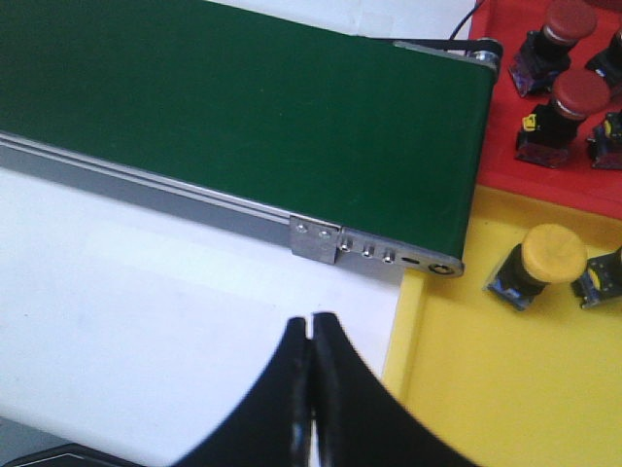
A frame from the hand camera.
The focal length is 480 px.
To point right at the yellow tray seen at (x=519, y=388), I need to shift 140 mm right and 151 mm down.
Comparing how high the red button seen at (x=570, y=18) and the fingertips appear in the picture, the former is higher.
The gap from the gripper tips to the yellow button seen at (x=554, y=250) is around 227 mm.
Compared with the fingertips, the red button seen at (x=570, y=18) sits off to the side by 192 mm right.
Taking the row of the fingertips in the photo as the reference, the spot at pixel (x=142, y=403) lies below it.
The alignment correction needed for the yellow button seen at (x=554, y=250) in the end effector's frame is 144 mm right and 47 mm down.
